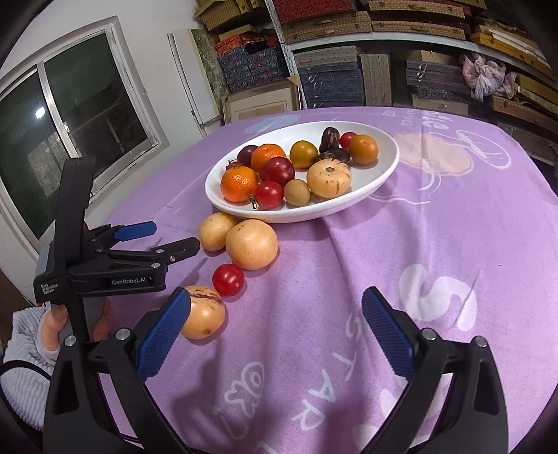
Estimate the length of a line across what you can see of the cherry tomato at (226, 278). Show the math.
Real size ≈ 2.7 cm
Edge pixels: (216, 268), (240, 291)
Size in the image = √((240 − 216)² + (291 − 268)²) = 33 px
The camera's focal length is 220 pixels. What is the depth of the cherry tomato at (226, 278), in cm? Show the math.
Distance = focal length × real size ÷ size in the image = 220 × 2.7 ÷ 33 = 18.0 cm
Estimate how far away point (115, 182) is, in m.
1.04
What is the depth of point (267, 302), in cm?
16.4
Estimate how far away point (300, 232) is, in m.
0.21
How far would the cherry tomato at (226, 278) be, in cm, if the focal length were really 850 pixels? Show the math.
Distance = focal length × real size ÷ size in the image = 850 × 2.7 ÷ 33 = 69.5 cm
